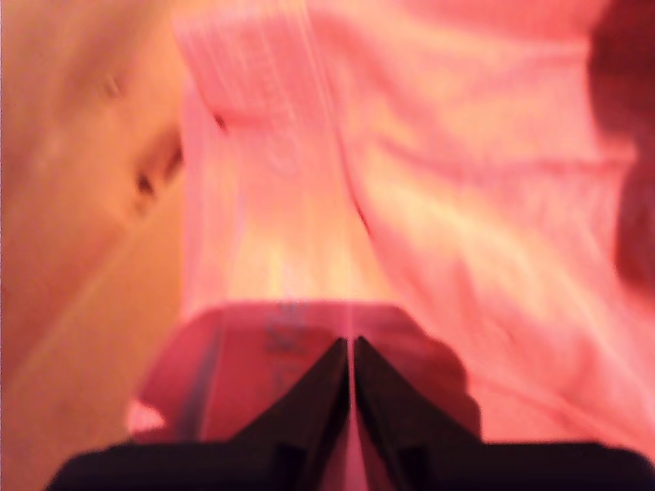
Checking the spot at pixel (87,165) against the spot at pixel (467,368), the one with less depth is the spot at pixel (467,368).
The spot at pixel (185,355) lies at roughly 164 mm from the camera.
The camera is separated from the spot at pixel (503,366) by 145 mm.
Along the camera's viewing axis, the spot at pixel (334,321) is 154 mm out.
